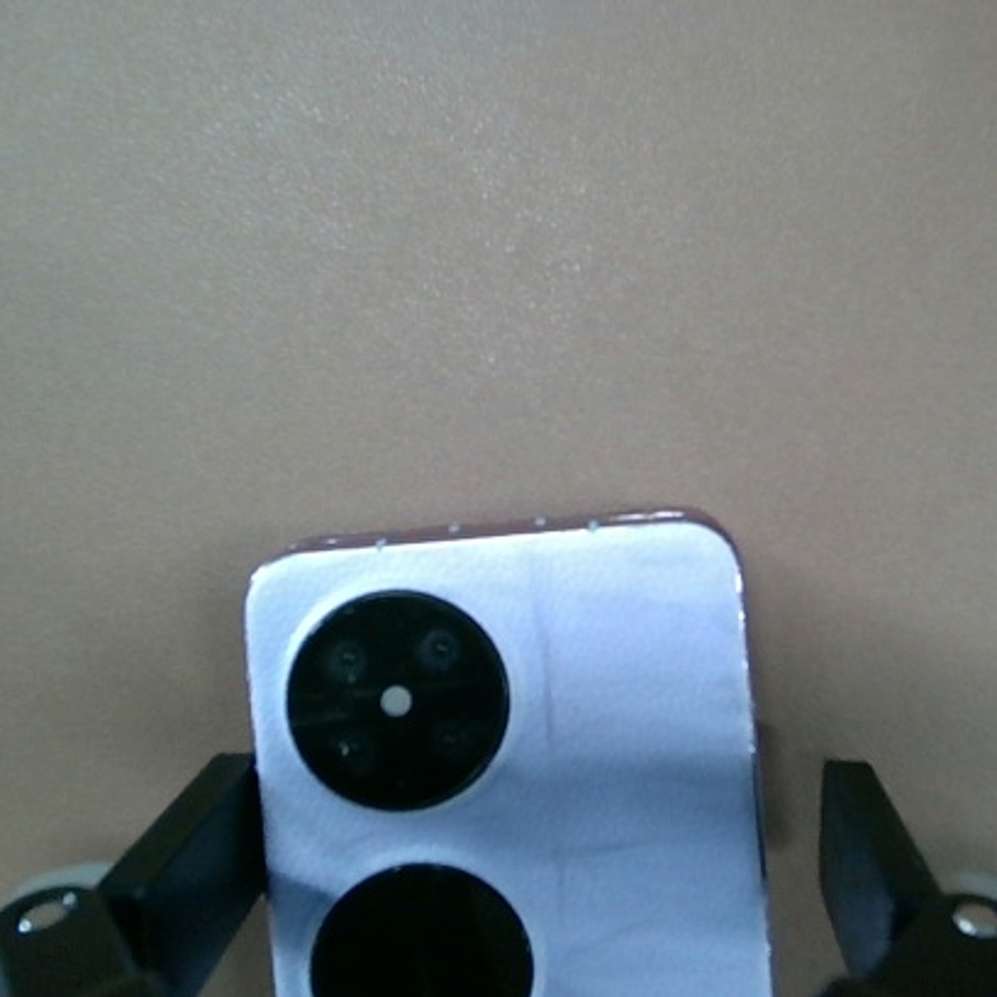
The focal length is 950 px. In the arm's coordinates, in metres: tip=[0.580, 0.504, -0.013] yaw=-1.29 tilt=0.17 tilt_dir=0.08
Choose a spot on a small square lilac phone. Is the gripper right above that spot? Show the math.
Small square lilac phone: at (559, 703)
Spot straight below the gripper: (553, 783)
Gap right in the image ≈ 0.001 m
Gap up in the image ≈ 0.019 m
Image right, in the arm's axes = (cos(yaw), sin(yaw)) = (cos(-1.29), sin(-1.29)) = (0.277, -0.961)
Image up, in the arm's axes = (-sin(yaw), cos(yaw)) = (0.961, 0.277)
Move = gap right · image right + gap up · image up = 0.001 · (0.277, -0.961) + 0.019 · (0.961, 0.277) = (0.019, 0.004) m
New position = tip + move = (0.580, 0.504) + (0.019, 0.004) = (0.599, 0.508) m
Distance to move = √(0.019² + 0.004²) = 0.019 m
Lined up (within 0.02 m)? 0.019 < 0.02, so yes
